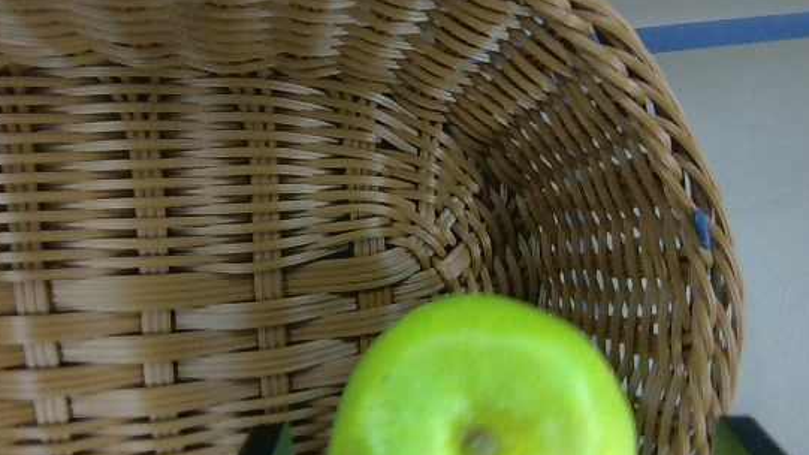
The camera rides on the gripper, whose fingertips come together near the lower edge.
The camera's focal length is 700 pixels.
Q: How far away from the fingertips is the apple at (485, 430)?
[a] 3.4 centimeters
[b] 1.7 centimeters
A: [b] 1.7 centimeters
